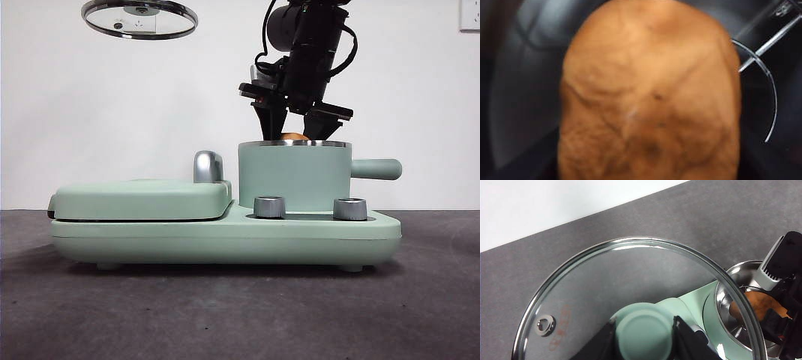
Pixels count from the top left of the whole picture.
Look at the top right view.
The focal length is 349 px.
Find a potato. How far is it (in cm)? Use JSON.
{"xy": [649, 114], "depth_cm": 7.9}
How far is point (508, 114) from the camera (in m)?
0.124
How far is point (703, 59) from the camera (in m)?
0.086
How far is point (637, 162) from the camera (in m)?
0.076
